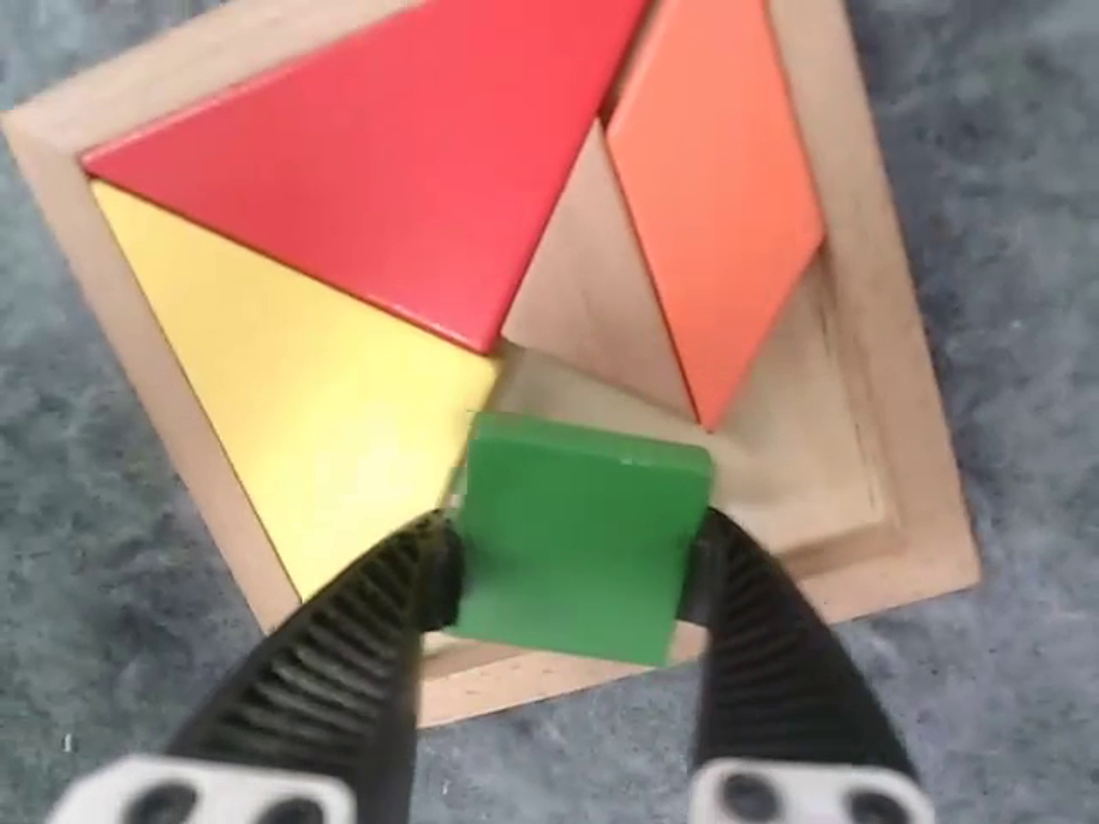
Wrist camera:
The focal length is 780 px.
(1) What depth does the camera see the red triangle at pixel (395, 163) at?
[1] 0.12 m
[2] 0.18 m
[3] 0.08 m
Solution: 1
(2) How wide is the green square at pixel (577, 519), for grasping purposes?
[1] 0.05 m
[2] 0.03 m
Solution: 2
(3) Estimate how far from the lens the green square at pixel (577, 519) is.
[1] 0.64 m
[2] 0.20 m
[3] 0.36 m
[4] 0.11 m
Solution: 4
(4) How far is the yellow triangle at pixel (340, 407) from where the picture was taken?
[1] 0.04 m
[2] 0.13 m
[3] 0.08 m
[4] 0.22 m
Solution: 2
